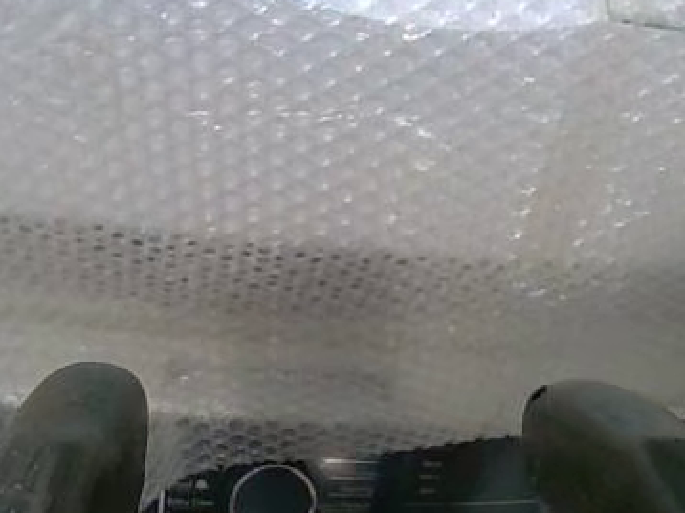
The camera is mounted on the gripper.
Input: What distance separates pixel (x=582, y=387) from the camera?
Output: 10.1cm
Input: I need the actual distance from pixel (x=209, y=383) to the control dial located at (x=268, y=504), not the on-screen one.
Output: 10.8cm
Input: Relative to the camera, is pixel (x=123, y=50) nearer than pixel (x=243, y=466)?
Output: yes
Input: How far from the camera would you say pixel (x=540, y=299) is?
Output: 35.8cm
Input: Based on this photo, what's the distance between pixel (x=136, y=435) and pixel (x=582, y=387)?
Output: 5.7cm
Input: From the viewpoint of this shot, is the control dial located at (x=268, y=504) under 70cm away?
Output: yes
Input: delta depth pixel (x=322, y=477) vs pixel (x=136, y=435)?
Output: 35.6cm
